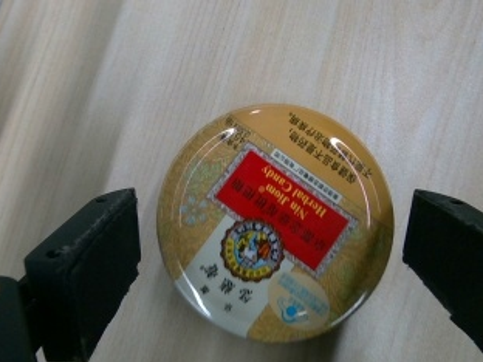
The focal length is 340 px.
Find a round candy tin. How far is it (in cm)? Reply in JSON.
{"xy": [276, 214], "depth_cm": 10.0}
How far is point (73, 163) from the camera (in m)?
0.124
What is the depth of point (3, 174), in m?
0.124
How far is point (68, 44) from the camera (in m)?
0.130
